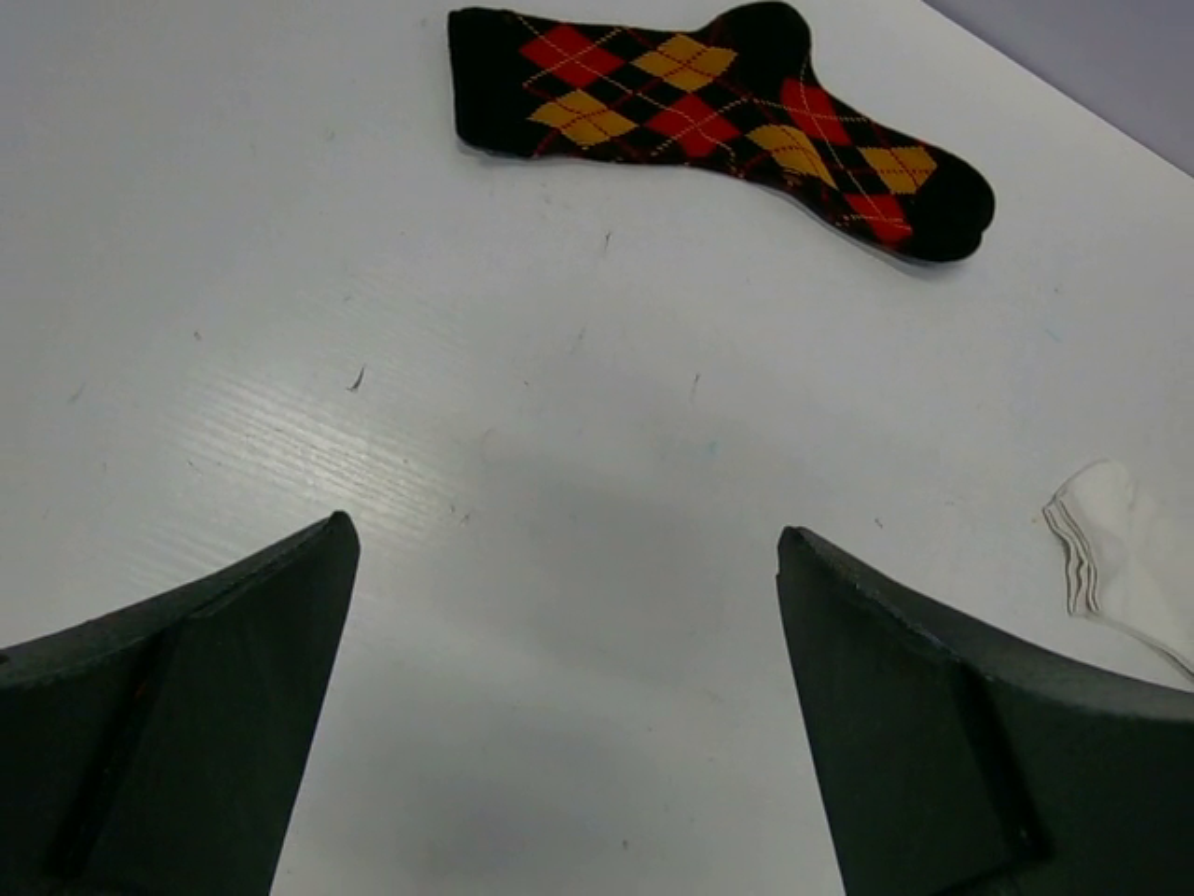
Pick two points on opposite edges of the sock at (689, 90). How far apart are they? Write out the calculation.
True span ~ 29.5 cm
Edge pixels: (448, 29), (960, 159)
Span in the image = sqrt((960 - 448)**2 + (159 - 29)**2) = 528 px
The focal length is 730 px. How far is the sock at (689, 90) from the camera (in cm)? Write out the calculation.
Distance = focal length * true span / span in the image = 730 * 29.5 / 528 = 40.8 cm
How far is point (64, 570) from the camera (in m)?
0.286
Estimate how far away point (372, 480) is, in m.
0.325
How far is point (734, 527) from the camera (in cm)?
36.9
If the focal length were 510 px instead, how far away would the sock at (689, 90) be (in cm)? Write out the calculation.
Distance = focal length * true span / span in the image = 510 * 29.5 / 528 = 28.5 cm
